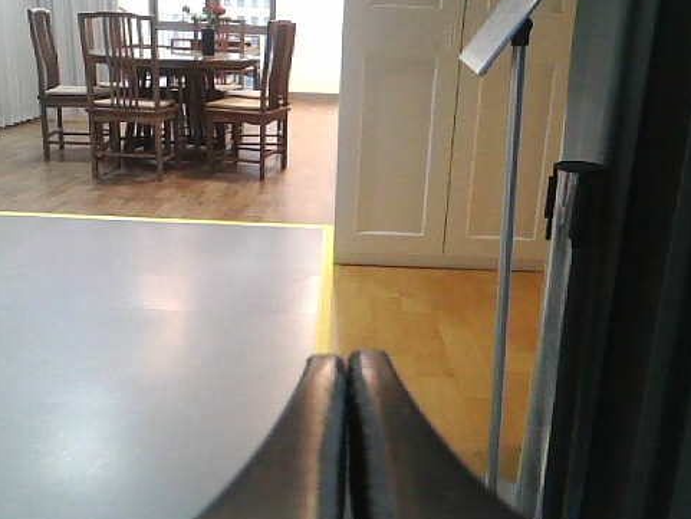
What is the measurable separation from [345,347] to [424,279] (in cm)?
65.6

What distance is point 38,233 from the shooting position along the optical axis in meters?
3.30

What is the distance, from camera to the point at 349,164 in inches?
113.07

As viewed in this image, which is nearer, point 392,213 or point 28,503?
point 28,503

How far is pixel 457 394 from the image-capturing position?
2.06 meters

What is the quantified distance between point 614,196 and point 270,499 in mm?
931

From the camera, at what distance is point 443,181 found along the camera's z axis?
287.9 centimetres

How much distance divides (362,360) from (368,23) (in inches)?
107.31

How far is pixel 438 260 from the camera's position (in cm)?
298.3

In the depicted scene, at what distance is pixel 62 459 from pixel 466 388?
3.577 feet

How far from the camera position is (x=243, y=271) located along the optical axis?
2.88m

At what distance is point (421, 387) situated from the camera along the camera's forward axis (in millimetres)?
2091

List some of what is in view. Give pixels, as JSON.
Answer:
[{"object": "thin metal stand", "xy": [509, 194]}]

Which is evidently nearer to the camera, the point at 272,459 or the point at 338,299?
the point at 272,459

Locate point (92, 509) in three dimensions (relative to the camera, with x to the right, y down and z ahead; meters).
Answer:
(-0.539, 0.534, 1.558)

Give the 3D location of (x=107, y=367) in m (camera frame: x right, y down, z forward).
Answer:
(-0.706, 0.321, 2.137)

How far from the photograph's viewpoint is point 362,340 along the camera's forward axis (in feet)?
7.74

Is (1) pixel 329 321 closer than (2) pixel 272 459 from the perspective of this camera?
No
